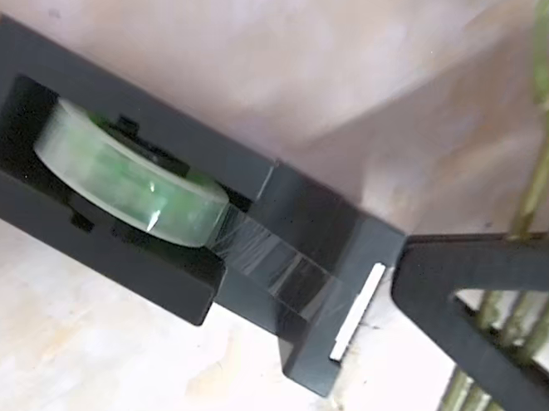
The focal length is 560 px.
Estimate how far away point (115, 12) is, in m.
0.19
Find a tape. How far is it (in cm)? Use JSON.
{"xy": [153, 192], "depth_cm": 12.3}
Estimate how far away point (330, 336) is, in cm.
13.5
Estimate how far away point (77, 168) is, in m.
0.12
